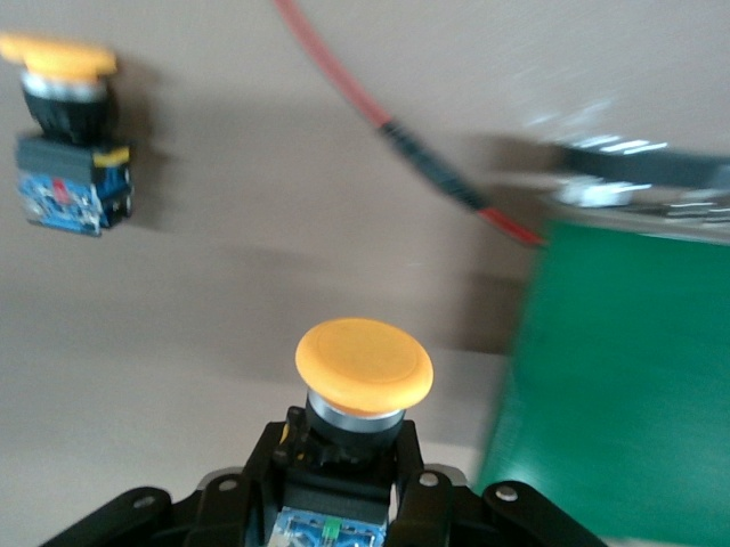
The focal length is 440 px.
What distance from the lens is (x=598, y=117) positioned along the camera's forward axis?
0.632ft

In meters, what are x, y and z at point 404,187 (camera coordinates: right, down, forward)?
(0.017, -0.043, 0.210)

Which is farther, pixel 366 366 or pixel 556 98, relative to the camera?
pixel 556 98

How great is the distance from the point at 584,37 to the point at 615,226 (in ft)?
0.293

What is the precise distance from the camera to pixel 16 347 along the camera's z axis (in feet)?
0.857

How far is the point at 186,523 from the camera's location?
10.6 cm

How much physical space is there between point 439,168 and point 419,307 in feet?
0.245

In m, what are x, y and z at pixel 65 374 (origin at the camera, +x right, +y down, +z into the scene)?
(-0.186, 0.059, 0.268)

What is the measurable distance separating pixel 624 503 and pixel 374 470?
138 millimetres

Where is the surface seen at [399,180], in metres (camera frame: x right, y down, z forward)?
(0.015, -0.046, 0.209)

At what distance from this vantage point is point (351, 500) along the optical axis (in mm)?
129

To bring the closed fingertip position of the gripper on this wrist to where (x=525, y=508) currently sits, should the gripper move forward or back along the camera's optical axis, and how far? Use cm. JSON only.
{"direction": "back", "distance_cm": 6.2}

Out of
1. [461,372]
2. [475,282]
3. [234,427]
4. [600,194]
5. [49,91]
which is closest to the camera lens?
[600,194]

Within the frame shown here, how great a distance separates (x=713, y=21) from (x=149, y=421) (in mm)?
355

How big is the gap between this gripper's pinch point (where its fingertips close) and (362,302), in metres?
0.089

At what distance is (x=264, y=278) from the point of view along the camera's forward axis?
23.4 centimetres

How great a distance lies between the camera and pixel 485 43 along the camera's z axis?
0.599 ft

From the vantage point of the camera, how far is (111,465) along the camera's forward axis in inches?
11.81

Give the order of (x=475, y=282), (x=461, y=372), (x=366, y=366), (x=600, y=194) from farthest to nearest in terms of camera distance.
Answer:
(x=461, y=372) > (x=475, y=282) > (x=600, y=194) > (x=366, y=366)

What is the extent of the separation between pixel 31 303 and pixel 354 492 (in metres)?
0.227

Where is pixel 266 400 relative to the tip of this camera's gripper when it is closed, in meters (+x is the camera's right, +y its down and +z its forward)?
(-0.052, 0.012, 0.105)

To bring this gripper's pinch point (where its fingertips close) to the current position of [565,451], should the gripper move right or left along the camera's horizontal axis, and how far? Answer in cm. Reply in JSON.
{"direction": "right", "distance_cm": 9.4}

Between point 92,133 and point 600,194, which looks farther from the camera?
point 92,133

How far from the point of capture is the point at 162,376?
266mm

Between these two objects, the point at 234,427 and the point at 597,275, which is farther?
the point at 234,427

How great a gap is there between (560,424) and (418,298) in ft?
0.297

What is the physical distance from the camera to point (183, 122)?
0.203 m
